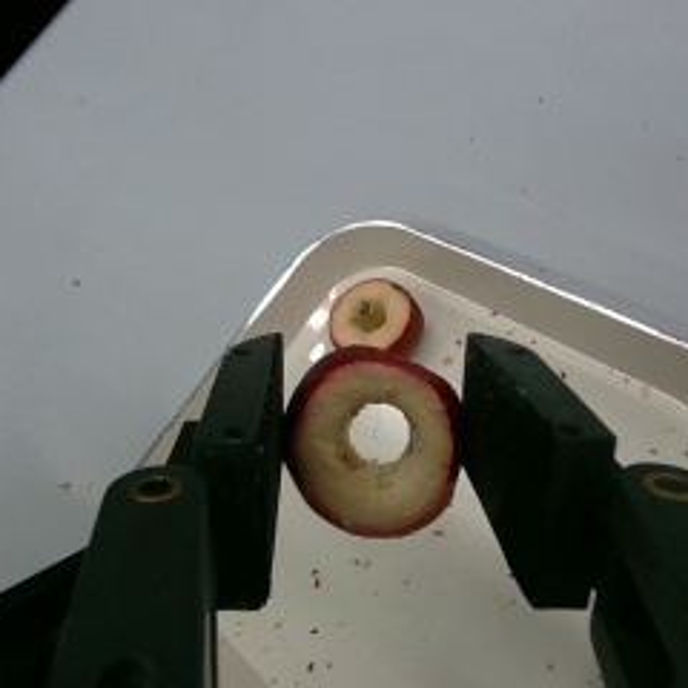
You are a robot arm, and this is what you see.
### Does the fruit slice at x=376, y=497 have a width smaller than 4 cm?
yep

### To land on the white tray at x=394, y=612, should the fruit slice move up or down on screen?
down

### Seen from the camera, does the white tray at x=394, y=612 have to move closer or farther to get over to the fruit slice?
closer

